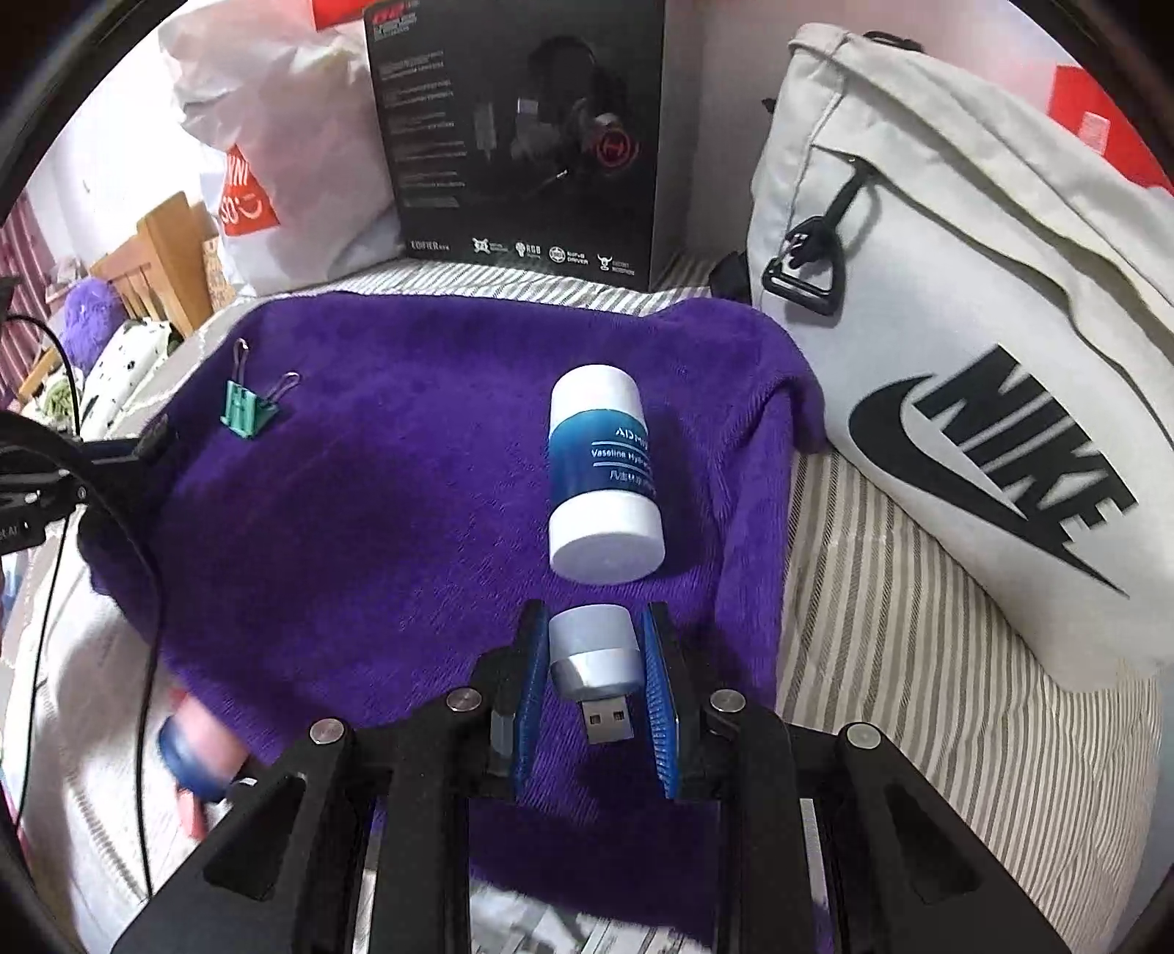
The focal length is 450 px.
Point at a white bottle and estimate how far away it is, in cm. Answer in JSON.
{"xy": [605, 521], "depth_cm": 12.8}
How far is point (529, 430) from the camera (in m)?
0.193
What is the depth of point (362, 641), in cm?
13.9
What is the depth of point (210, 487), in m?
0.178
